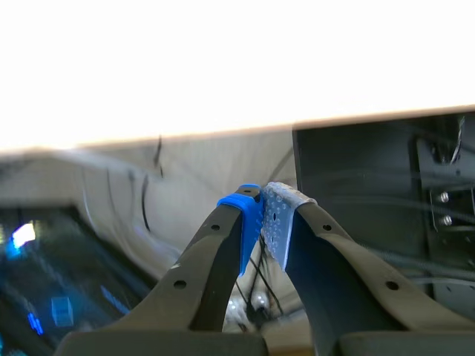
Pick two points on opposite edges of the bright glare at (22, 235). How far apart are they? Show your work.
Real span ~ 5.7 cm
Edges: (13, 240), (34, 229)
Span in the image = sqrt((34 - 13)**2 + (240 - 229)**2) = 24 px
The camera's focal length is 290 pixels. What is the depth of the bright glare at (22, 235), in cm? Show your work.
Distance = focal length * real span / span in the image = 290 * 5.7 / 24 = 68.9 cm
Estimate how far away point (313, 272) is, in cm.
9.0
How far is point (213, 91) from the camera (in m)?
0.17
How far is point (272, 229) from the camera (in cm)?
12.0
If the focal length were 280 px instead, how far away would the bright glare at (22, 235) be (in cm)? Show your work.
Distance = focal length * real span / span in the image = 280 * 5.7 / 24 = 66.5 cm
